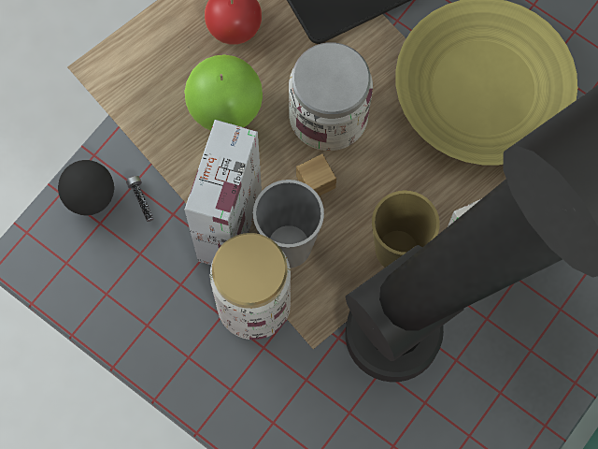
<question>Would the block seen at x=317, y=175 be more than 50 centimetres from the camera in this shot? True or false?</question>
<answer>true</answer>
<question>How far back from the lens is the jar seen at x=330, y=96?</question>
<answer>Seen from the camera, the jar seen at x=330, y=96 lies at a depth of 121 centimetres.</answer>
<question>I want to know how far the cup seen at x=290, y=218 is from the jar seen at x=330, y=96.</question>
<answer>From the cup seen at x=290, y=218 to the jar seen at x=330, y=96 it is 13 centimetres.</answer>
<question>In this picture, how far from the camera is the cup seen at x=290, y=218?</question>
<answer>The cup seen at x=290, y=218 sits 125 centimetres from the camera.</answer>
<question>If I'm looking through this camera, how far away is the spot at x=528, y=115?</question>
<answer>Measured from the camera, the spot at x=528, y=115 is 131 centimetres away.</answer>
<question>Where along the depth axis is the spot at x=160, y=383, counting from the camera?</question>
<answer>The spot at x=160, y=383 lies at roughly 123 centimetres from the camera.</answer>
